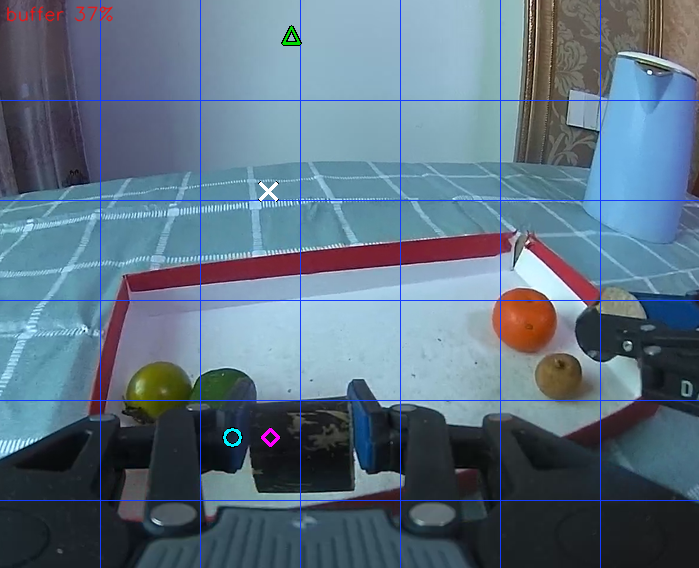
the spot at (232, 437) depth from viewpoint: 98 mm.
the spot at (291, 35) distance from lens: 982 mm.
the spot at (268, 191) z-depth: 525 mm.
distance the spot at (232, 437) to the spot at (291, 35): 1108 mm.
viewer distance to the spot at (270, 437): 124 mm.
